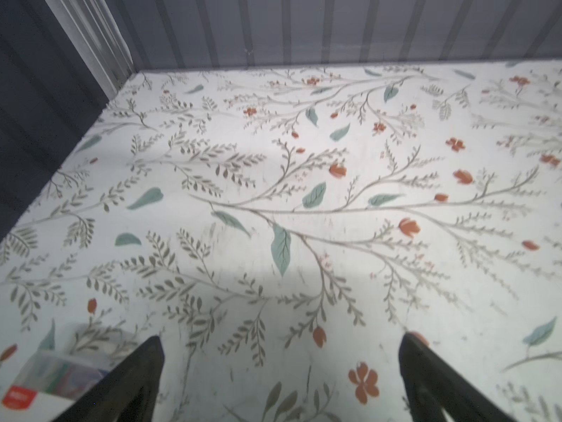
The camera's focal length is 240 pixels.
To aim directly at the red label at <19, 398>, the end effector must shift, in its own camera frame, down.
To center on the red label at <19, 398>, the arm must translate left.
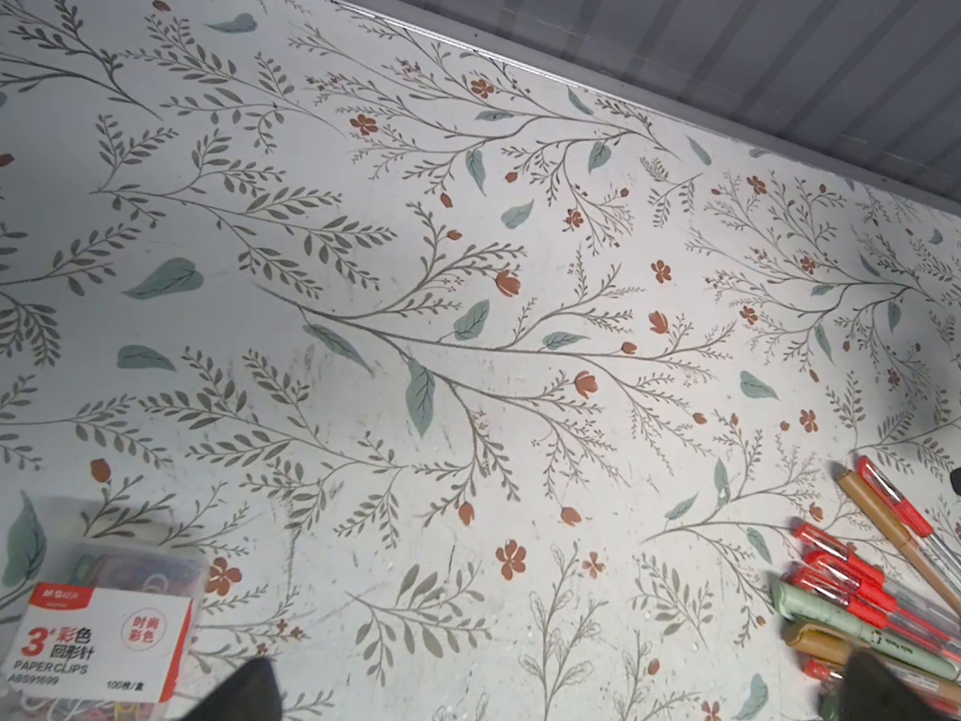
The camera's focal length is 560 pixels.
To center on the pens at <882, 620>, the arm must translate right.
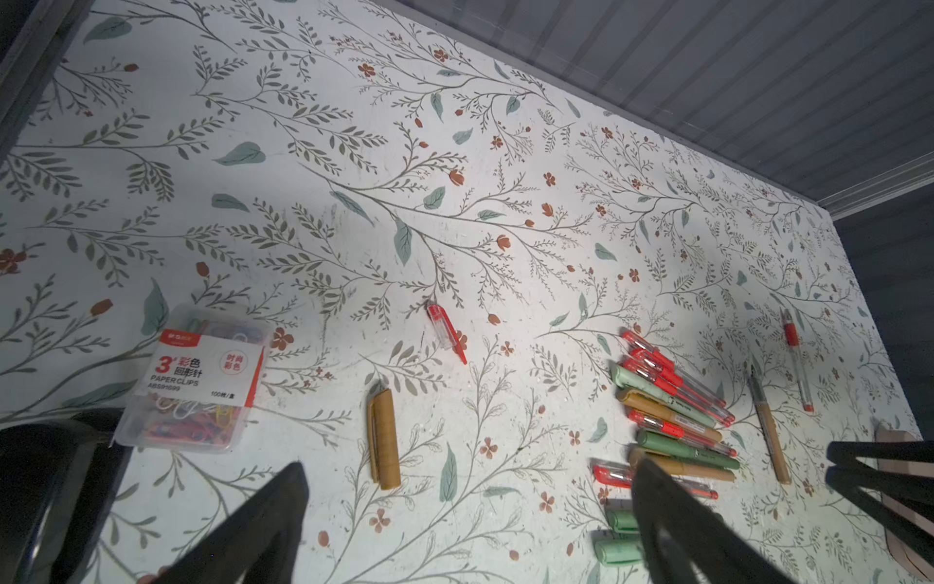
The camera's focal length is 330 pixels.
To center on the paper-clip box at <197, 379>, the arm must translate left.
